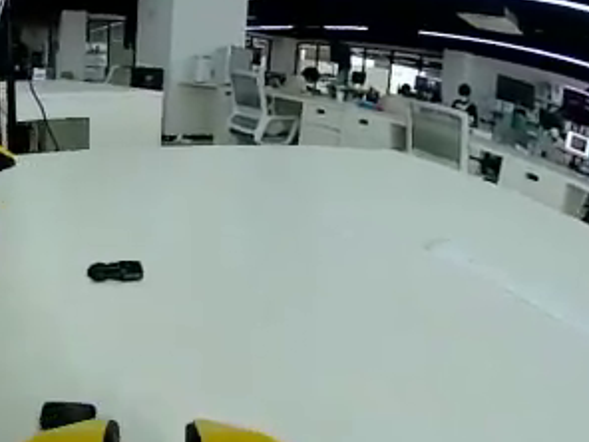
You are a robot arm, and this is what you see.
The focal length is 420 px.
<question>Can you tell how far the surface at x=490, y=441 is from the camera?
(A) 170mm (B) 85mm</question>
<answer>(A)</answer>
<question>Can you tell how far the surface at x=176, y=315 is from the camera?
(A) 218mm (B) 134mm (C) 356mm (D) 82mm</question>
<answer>(A)</answer>
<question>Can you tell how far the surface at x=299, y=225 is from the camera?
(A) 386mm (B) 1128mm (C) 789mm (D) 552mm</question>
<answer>(A)</answer>
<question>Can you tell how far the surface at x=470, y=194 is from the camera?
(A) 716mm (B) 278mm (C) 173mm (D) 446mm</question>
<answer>(A)</answer>
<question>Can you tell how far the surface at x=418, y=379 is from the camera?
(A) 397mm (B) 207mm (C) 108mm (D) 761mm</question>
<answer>(B)</answer>
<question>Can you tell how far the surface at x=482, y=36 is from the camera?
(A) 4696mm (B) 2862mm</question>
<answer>(A)</answer>
